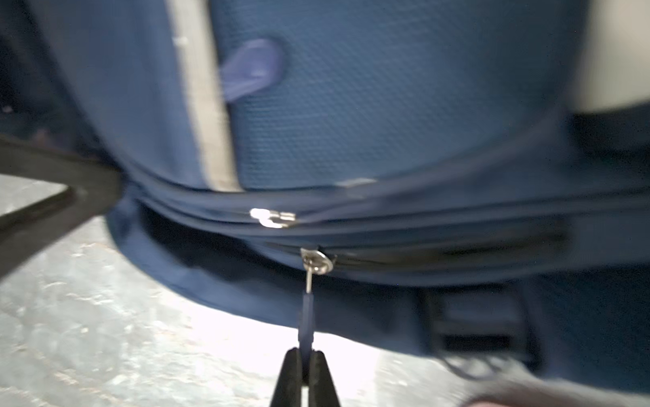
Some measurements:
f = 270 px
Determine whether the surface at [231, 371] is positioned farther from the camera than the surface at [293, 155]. yes
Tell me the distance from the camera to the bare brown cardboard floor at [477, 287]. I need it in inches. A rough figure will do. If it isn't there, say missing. missing
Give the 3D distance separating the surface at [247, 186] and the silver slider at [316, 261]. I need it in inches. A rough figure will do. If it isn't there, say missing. 2 inches
